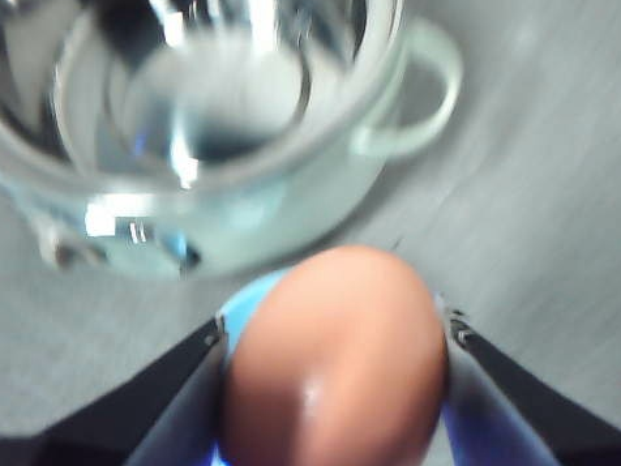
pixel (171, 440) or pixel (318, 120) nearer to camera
Pixel (171, 440).
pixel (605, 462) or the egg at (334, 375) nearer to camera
Pixel (605, 462).
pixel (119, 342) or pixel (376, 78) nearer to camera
Pixel (376, 78).
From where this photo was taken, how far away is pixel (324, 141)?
Approximately 0.263 m.
